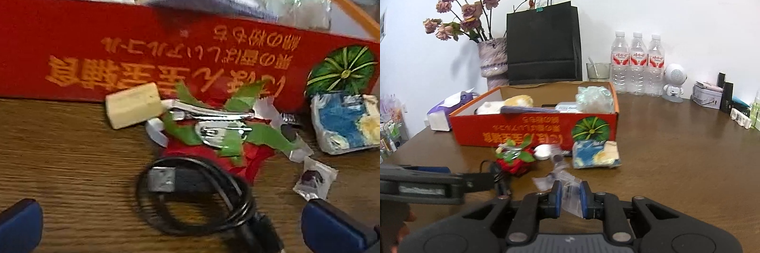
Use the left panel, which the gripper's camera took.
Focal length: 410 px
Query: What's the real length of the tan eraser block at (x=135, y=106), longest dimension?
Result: 3.3 cm end to end.
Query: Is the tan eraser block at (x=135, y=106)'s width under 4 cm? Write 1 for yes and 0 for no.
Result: 1
